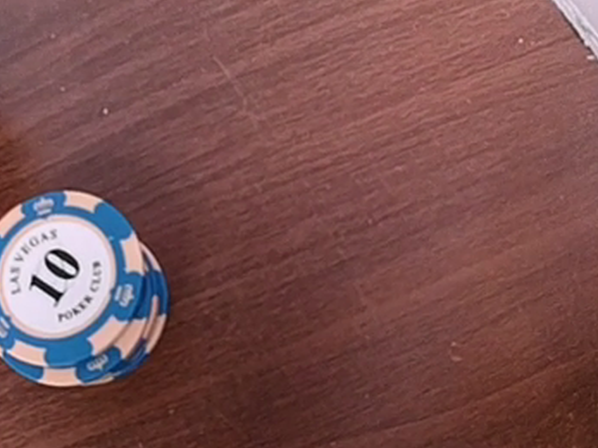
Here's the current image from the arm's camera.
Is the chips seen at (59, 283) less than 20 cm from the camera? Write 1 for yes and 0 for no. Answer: 1
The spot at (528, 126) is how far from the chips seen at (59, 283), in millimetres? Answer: Close to 136 mm.
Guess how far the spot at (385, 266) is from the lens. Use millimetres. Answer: I'd estimate 147 mm.
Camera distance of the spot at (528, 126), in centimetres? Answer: 17 cm.
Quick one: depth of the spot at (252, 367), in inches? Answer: It's roughly 5 in from the lens.
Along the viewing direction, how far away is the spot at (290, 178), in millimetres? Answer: 152 mm, roughly.
